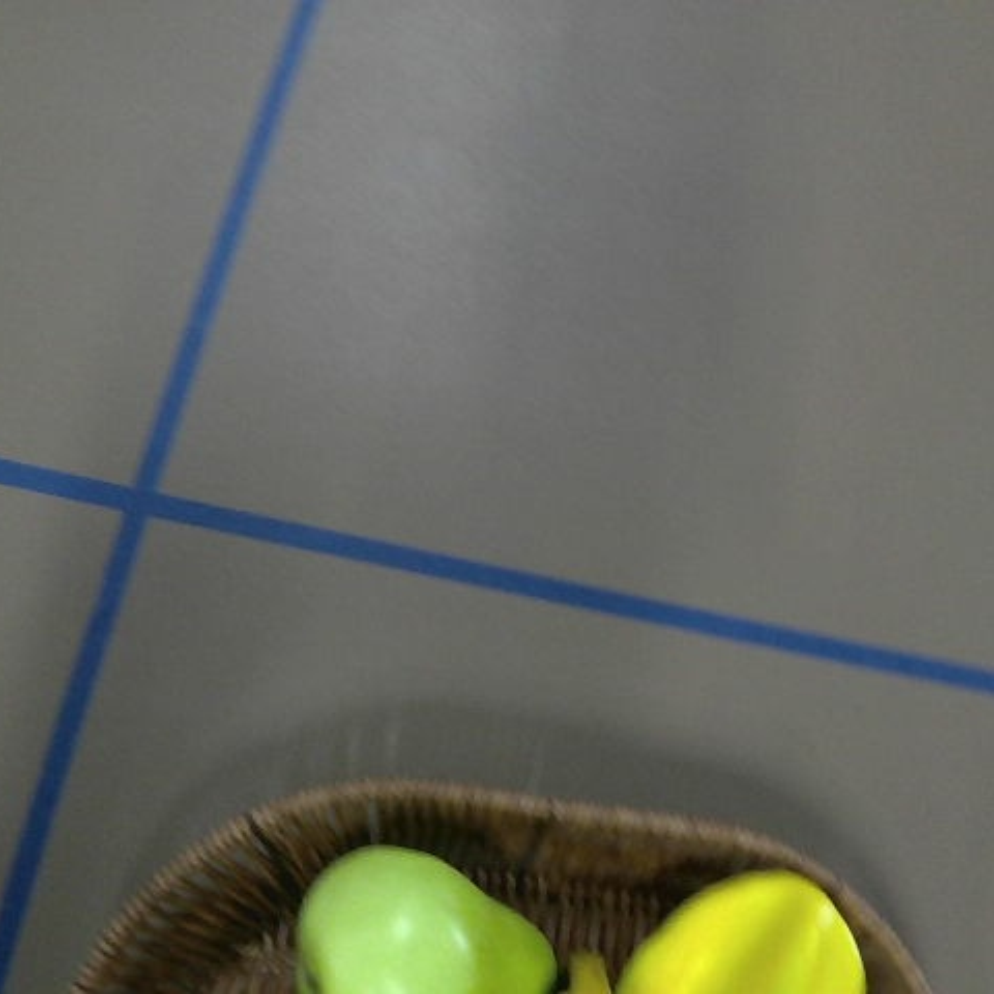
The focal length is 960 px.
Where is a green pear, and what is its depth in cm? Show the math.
Location: (392, 920)
Edges: (299, 919), (527, 919)
Size in the image = 527 - 299 = 228 px
Real size ≈ 7.5 cm
Distance from the camera = focal length * real size / size in the image = 960 * 7.5 / 228 = 31.6 cm
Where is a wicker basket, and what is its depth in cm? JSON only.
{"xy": [595, 874], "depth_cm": 34.0}
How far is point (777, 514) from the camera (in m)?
0.398
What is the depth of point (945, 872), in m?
0.379
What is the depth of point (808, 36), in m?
0.437
